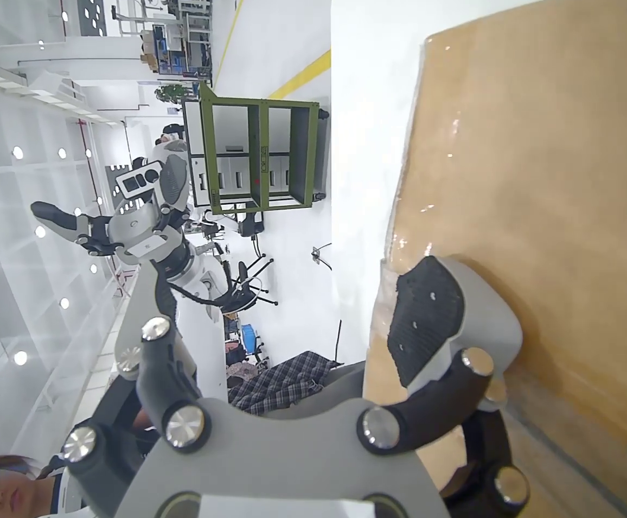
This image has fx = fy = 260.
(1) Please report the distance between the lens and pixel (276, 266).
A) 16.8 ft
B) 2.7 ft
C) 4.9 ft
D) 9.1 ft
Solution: D
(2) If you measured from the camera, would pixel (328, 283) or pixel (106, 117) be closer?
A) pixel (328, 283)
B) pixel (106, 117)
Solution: A
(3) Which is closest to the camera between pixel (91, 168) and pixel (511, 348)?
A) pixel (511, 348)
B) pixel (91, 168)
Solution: A
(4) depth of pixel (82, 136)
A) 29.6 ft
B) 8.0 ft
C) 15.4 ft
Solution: C
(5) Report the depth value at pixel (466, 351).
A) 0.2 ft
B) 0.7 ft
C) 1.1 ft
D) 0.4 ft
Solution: A
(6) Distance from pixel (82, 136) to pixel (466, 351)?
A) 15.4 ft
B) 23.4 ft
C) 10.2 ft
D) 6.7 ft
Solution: B
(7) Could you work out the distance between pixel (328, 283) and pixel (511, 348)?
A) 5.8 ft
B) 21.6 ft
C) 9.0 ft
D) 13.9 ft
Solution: A
